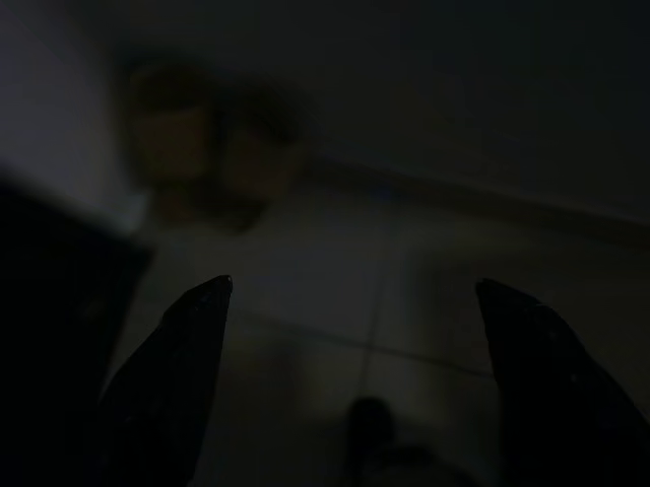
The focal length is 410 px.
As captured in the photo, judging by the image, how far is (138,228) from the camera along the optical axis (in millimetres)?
791

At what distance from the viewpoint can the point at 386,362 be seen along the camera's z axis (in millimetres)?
654

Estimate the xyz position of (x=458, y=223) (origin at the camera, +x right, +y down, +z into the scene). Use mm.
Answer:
(266, -43, 820)

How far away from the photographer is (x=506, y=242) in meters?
0.823

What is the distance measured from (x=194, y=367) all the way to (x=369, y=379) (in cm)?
59.9

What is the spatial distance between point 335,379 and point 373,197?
0.362 m

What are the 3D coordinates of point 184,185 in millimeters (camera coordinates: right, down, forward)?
(-266, -112, 758)

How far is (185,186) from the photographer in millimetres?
761

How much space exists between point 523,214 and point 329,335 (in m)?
0.479

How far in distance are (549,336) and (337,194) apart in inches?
29.27

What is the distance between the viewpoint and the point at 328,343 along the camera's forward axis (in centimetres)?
66.6

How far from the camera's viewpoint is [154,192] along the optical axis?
0.788m

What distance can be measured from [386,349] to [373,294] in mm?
98

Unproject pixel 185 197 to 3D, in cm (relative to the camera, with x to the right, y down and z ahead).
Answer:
(-27.3, -9.2, 78.3)

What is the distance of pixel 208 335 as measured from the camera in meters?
0.092

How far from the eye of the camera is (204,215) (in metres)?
0.798

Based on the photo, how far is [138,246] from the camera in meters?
0.781

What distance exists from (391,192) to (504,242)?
0.823 ft
